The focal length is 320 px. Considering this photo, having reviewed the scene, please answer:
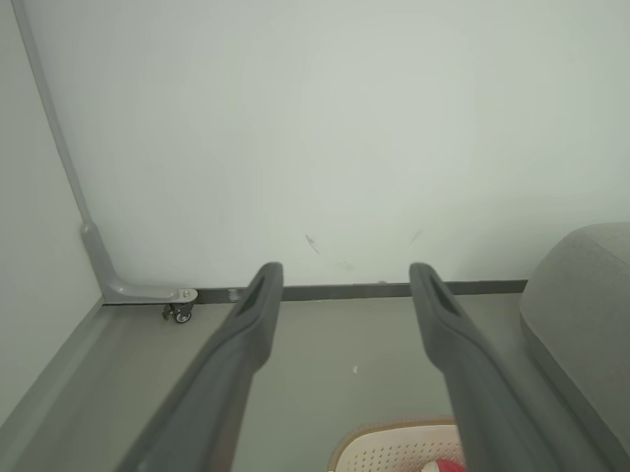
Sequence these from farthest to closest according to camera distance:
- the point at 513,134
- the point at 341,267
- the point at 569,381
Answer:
the point at 341,267, the point at 513,134, the point at 569,381

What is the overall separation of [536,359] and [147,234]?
2.873ft

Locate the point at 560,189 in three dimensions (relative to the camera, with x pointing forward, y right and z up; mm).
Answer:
(717, 599, 114)

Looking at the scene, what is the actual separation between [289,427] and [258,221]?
1.351 feet

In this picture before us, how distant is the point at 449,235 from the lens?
0.777 m

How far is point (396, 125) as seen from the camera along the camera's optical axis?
25.23 inches

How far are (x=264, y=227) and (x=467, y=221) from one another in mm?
489

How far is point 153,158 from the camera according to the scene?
2.165 ft

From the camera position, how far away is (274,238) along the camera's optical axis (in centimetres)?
76.4

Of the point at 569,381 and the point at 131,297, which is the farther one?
the point at 131,297

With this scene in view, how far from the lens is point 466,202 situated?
2.404 feet

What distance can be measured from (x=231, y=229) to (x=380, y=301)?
16.42 inches

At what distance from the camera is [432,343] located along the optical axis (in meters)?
0.084

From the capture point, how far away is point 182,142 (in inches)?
25.52

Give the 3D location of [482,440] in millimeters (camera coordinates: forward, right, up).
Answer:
(58, 32, -39)

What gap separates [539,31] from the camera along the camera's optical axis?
1.787ft

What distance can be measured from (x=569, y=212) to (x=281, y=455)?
33.47 inches

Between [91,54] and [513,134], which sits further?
[513,134]

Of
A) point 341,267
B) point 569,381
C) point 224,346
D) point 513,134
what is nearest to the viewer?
point 224,346

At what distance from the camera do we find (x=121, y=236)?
2.411 feet

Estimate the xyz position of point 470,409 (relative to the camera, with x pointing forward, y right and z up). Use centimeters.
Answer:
(6.4, 3.2, -3.7)

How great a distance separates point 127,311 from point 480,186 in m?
0.885
